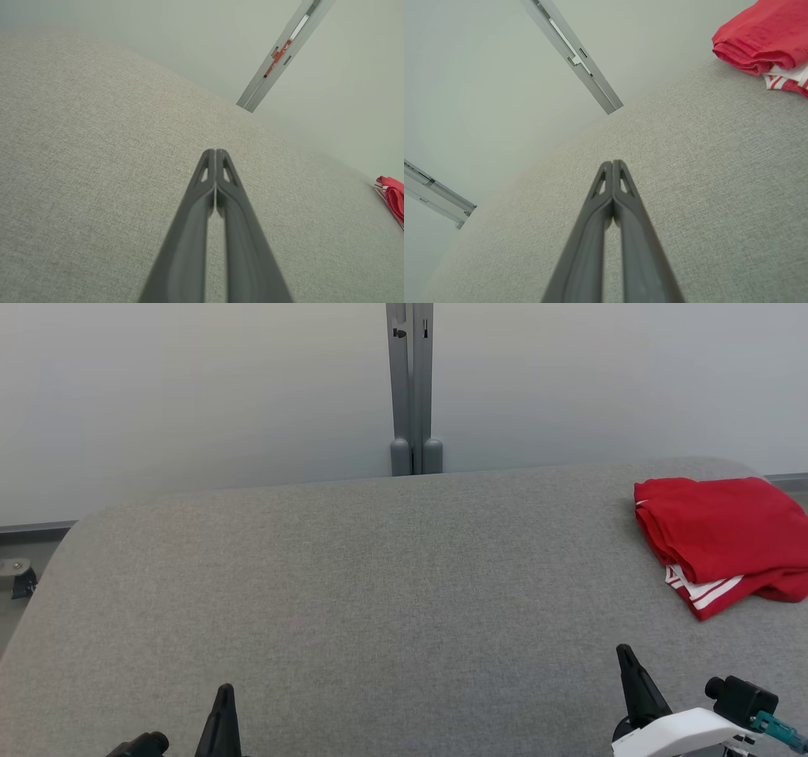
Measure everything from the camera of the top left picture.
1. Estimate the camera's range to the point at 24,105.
I'd estimate 21.9 centimetres.
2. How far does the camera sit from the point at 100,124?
Somewhere near 24.4 centimetres.
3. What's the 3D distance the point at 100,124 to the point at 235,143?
Looks like 20.2 centimetres.
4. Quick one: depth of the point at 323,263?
Close to 25.4 centimetres.
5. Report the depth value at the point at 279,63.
70.2 centimetres from the camera.
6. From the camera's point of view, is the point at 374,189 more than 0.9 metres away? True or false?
false
